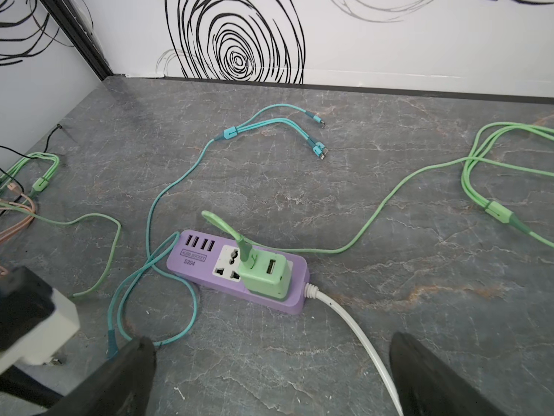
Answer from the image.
[request] Range to the green adapter @ x=264, y=274?
[reply] I'd say 20.8 centimeters.
[request] Quick one: pixel x=113, y=13 nearer the lens than pixel x=248, y=39? (Y/N)
[reply] N
[request] Farther one, pixel x=216, y=56 or pixel x=275, y=225?
[reply] Pixel x=216, y=56, I'd say.
[request] For this image, is pixel x=166, y=154 less than 20 centimeters away from the camera? (Y/N)
[reply] N
